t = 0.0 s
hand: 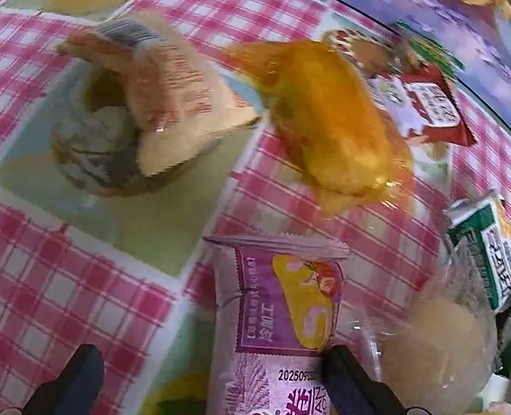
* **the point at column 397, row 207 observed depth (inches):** 7.1
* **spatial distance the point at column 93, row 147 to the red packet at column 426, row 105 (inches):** 7.6
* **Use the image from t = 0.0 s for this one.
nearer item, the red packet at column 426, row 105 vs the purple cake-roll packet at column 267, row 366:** purple cake-roll packet
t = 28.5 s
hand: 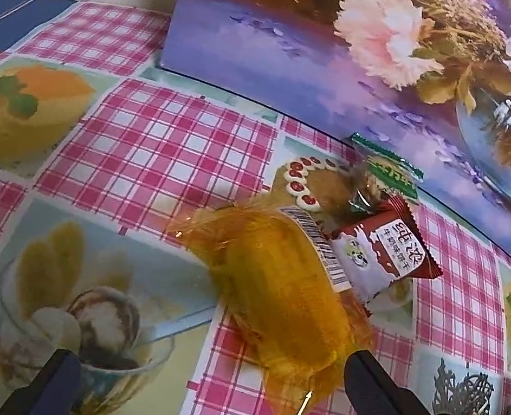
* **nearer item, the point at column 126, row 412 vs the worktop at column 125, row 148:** point at column 126, row 412
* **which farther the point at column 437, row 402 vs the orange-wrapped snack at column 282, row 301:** point at column 437, row 402
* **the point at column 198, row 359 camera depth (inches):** 5.4
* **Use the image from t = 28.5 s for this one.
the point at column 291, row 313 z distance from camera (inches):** 4.9
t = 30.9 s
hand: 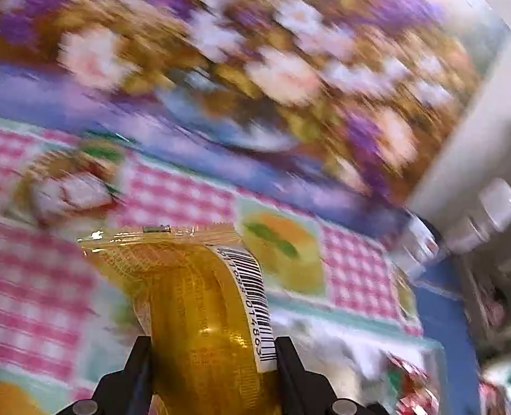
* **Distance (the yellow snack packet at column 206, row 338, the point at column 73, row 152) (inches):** 12.8
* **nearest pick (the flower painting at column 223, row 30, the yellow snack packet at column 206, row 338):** yellow snack packet
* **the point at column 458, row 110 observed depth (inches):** 14.9
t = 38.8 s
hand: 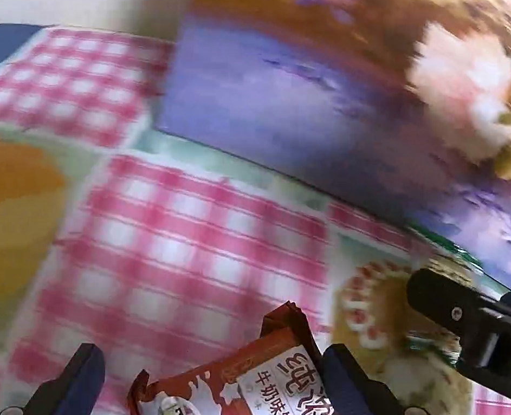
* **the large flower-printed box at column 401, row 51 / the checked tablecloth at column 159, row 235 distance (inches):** 6.3
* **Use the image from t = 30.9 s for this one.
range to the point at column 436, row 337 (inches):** 16.8
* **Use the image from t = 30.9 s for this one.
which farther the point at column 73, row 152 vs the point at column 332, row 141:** point at column 332, row 141
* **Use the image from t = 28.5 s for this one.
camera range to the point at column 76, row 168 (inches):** 6.8
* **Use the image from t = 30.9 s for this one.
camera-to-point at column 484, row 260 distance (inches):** 27.1
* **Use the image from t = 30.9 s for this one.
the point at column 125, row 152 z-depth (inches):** 13.3
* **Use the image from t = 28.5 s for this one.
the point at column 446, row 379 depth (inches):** 6.9
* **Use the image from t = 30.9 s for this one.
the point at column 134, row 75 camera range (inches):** 12.8
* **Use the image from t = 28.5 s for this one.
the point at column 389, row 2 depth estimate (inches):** 7.7
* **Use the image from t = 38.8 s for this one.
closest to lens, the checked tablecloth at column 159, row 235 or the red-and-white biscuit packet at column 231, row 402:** red-and-white biscuit packet
